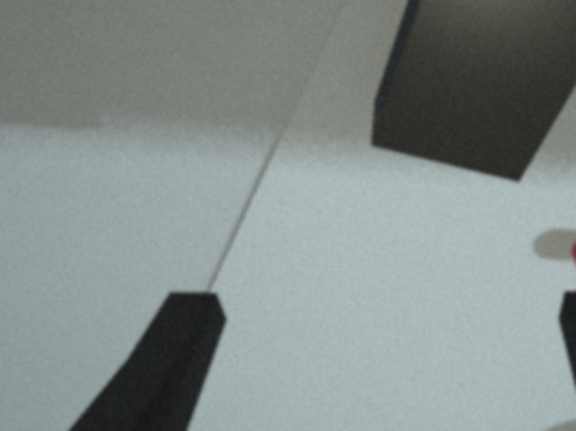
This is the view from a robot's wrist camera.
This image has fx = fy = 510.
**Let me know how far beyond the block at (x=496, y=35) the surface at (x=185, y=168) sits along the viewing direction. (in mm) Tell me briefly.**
It's 80 millimetres deeper.

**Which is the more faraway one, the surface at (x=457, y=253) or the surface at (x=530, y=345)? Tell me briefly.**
The surface at (x=530, y=345) is deeper.

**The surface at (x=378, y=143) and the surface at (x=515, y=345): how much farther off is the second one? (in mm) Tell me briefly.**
Estimated 95 millimetres.

